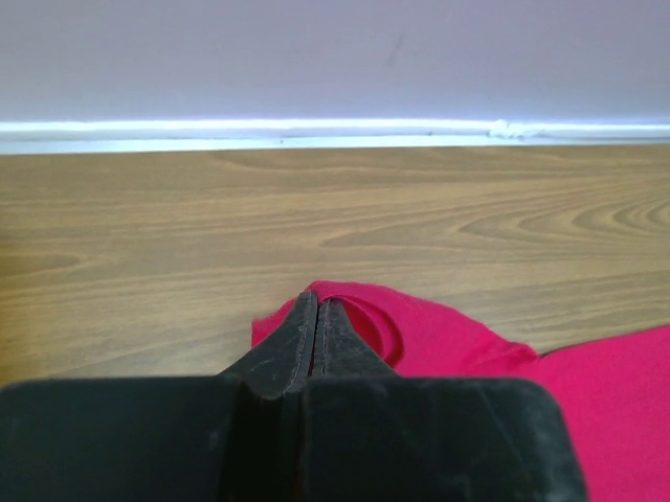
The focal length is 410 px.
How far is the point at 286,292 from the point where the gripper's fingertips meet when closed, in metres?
0.113

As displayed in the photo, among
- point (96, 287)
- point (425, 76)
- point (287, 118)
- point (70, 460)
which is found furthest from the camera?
point (287, 118)

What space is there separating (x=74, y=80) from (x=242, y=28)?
10.6 centimetres

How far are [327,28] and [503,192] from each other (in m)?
0.169

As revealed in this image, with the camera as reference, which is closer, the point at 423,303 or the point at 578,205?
the point at 423,303

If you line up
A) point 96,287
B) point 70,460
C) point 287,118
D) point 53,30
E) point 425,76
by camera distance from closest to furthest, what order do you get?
point 70,460, point 53,30, point 96,287, point 425,76, point 287,118

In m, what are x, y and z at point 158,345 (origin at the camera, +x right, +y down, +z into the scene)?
(-0.105, 0.052, 0.240)

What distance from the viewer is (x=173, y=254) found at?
0.836ft

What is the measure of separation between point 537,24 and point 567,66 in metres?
0.053

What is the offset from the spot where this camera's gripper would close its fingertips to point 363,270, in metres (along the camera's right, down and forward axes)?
(0.023, -0.007, 0.120)

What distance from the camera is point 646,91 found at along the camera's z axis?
30.6 cm

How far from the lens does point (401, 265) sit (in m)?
0.275

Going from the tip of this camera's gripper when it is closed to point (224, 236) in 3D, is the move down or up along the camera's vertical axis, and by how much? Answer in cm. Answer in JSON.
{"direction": "up", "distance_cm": 2.9}

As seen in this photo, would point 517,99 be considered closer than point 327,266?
No

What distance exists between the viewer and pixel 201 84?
250mm

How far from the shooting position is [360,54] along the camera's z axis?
0.241 metres

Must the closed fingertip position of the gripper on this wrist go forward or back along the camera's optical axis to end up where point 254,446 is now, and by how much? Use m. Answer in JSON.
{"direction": "back", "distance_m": 0.103}

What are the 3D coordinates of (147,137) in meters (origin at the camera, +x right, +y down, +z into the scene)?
(-0.128, -0.080, 0.273)

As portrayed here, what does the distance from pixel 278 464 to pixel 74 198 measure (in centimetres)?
26.1

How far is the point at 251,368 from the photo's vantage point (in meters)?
0.081

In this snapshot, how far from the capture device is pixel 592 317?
284mm

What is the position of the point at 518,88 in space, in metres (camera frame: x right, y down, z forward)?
(0.128, -0.119, 0.287)

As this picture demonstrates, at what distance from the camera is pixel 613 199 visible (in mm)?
313

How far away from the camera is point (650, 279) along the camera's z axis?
0.981 ft

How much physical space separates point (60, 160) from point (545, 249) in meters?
0.335

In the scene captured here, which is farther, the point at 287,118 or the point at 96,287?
the point at 287,118

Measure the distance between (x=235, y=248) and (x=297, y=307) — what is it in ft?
0.482
